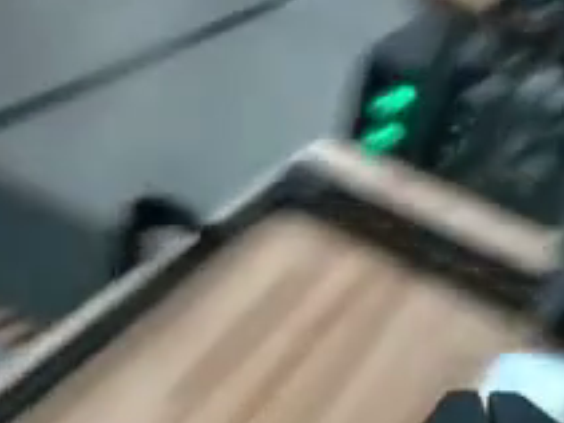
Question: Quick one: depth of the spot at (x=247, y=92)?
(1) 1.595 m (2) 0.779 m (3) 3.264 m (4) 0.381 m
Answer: (3) 3.264 m

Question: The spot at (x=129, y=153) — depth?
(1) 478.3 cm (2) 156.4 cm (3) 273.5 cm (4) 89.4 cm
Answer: (3) 273.5 cm

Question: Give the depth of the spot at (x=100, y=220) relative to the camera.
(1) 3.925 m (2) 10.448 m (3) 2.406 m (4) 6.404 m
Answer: (3) 2.406 m

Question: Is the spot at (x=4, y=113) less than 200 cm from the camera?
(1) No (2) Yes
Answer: (1) No

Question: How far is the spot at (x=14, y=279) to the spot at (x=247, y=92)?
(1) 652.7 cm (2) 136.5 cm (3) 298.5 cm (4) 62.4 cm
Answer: (2) 136.5 cm

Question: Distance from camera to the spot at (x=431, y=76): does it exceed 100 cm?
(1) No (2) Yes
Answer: (2) Yes

